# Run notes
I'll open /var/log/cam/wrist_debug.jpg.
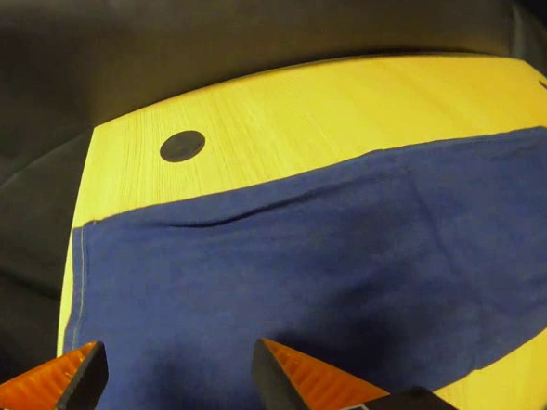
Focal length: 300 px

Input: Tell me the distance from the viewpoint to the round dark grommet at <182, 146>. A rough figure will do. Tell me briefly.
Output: Approximately 302 millimetres.
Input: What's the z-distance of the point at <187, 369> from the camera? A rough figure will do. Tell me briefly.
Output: Roughly 150 millimetres from the viewpoint.
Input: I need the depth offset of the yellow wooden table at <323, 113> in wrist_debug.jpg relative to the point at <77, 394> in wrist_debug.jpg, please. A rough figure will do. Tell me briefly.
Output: Around 252 millimetres, I think.
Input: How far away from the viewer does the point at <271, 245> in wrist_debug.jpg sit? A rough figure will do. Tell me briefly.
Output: I'd say 206 millimetres.
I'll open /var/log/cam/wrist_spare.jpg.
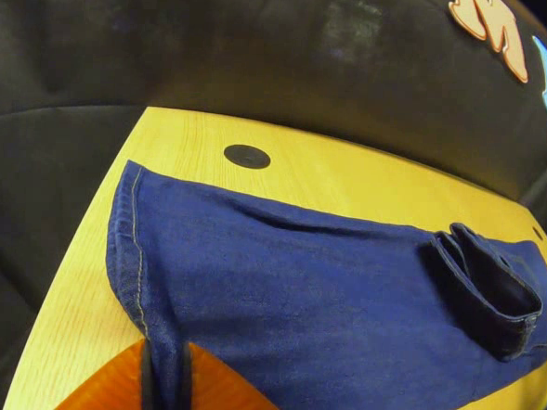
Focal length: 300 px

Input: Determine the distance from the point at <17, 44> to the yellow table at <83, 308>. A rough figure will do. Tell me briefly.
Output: Looks like 300 millimetres.
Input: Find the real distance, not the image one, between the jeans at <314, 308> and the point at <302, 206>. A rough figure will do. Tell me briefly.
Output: ~116 millimetres
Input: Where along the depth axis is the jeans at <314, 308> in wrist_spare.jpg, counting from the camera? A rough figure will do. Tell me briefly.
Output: Somewhere near 165 millimetres.
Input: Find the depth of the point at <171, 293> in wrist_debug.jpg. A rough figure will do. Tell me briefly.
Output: Estimated at 183 millimetres.
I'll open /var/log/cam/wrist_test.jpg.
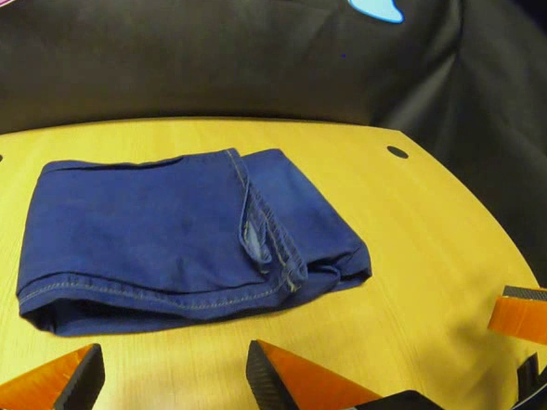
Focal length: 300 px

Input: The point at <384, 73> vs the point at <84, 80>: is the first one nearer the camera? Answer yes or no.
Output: no
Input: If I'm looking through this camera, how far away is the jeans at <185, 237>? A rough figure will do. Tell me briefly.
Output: Its depth is about 257 millimetres.
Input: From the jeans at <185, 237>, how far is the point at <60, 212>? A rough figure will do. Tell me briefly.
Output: 126 millimetres
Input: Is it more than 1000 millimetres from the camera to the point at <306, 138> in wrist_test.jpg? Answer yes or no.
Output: no
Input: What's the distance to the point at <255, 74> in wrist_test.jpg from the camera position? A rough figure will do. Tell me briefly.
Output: Looks like 503 millimetres.
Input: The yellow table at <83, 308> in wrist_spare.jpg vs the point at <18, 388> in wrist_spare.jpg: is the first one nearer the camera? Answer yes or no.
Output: no
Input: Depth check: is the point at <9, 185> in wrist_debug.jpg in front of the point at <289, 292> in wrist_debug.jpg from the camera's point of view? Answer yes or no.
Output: no
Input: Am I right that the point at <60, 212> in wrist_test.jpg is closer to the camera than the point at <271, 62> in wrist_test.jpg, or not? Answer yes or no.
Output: yes
